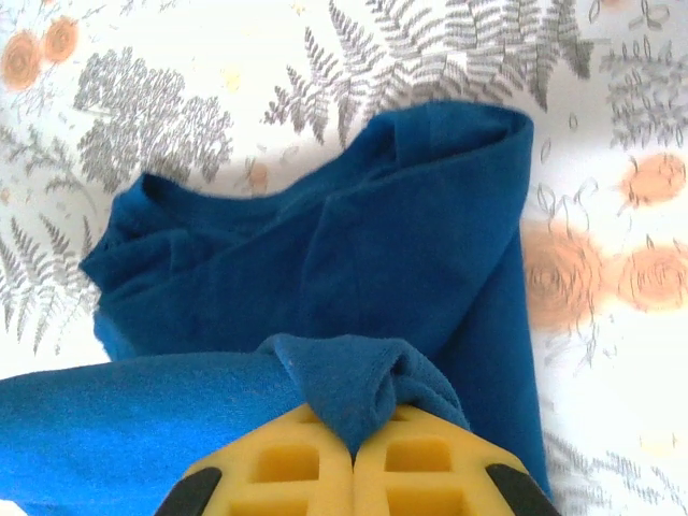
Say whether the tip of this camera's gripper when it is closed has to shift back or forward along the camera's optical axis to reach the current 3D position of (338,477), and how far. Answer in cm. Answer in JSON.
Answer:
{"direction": "back", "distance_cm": 3.3}

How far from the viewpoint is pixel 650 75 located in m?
0.166

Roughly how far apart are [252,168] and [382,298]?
0.105 metres

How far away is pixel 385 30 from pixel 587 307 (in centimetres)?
15.7

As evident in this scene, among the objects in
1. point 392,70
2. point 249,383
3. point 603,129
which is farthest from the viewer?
point 392,70

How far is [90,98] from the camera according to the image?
0.270 m

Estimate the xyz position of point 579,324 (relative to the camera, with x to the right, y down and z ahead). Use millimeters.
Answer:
(99, 28, 177)

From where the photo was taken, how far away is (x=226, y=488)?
58 mm

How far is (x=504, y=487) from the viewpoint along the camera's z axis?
0.057 m

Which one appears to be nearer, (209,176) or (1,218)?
(209,176)

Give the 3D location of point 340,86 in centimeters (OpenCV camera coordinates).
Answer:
(-0.4, -8.6, 21.1)

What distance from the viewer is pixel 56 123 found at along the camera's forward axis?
0.923 ft

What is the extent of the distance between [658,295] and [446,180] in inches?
3.81

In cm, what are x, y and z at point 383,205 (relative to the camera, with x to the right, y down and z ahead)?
(1.5, -2.2, 17.9)

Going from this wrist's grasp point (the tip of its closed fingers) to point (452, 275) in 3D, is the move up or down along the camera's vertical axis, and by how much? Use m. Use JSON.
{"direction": "up", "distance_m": 0.028}

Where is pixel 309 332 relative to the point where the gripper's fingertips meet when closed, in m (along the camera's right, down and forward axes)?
(-0.019, 0.000, 0.105)

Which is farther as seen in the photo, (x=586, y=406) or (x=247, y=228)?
(x=247, y=228)

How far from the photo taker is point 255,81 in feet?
0.746

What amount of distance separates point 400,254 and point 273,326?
75 millimetres

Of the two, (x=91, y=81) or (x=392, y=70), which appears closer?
(x=392, y=70)

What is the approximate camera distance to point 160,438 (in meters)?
0.115

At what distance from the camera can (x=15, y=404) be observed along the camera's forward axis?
0.433 ft

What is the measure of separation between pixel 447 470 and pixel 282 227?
0.154 meters

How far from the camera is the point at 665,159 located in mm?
165

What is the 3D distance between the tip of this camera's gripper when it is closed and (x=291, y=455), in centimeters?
2.4

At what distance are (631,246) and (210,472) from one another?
17.8 centimetres

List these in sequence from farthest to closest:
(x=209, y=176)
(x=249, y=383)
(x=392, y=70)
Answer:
(x=209, y=176) > (x=392, y=70) > (x=249, y=383)
